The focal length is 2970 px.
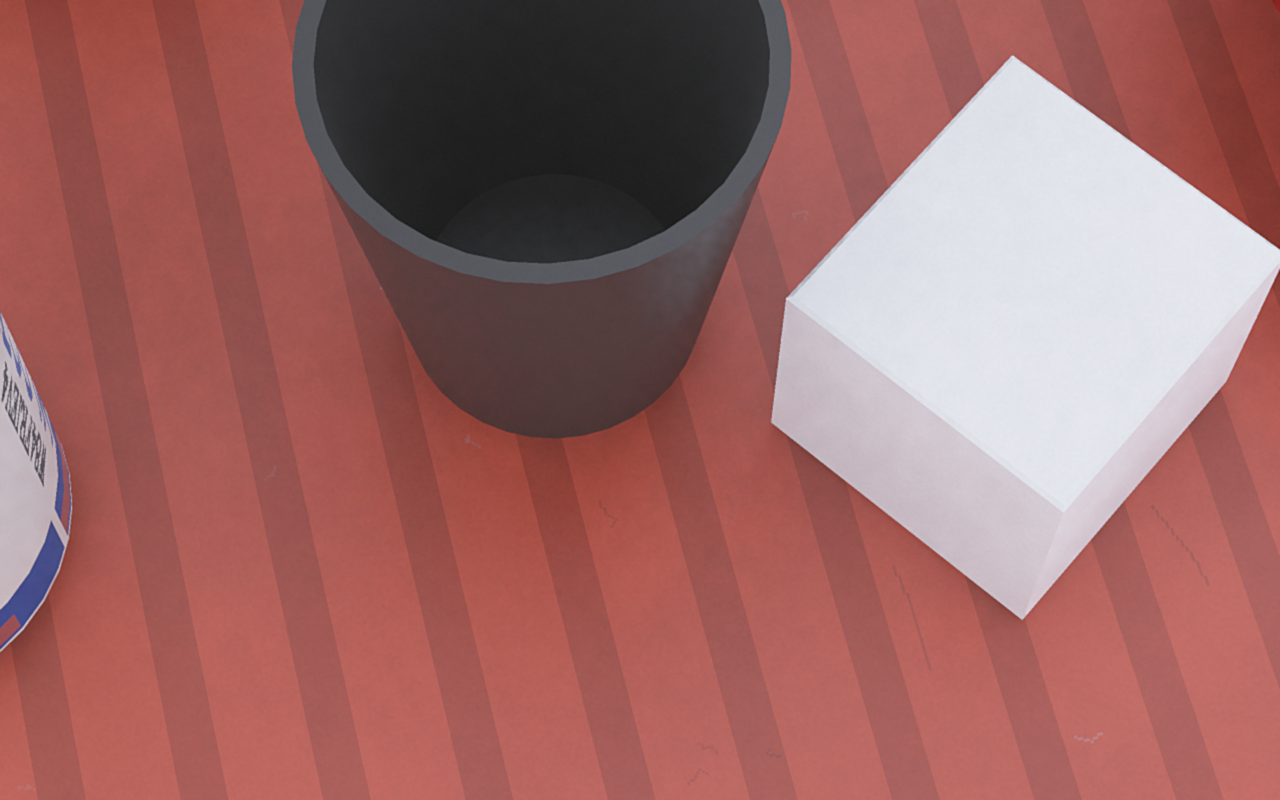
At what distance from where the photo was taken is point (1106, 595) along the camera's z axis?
46.7 centimetres

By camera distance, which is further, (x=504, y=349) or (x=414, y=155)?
(x=414, y=155)

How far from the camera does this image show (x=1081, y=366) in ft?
1.407

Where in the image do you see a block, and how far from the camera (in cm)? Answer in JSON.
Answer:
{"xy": [1017, 333], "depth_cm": 43.1}

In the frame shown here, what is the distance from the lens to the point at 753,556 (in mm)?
469

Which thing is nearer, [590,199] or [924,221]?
[924,221]

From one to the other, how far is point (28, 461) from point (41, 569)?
1.04 inches

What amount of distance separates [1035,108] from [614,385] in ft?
0.249

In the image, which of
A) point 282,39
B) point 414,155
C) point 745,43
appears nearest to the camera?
point 745,43

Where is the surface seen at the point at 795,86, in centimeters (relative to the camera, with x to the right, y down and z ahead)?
(2.6, -5.3, 50.2)

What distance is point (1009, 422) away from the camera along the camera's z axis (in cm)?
42.5

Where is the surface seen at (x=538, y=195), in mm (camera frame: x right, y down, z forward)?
(-17, -34, 489)

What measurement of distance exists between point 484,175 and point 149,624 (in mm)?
91

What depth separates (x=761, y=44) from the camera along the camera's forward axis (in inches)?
16.44

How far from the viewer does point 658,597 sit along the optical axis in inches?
18.35

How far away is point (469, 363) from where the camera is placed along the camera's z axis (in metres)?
0.444

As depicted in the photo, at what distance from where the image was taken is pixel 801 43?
1.656 ft

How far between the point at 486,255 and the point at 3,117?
86 millimetres
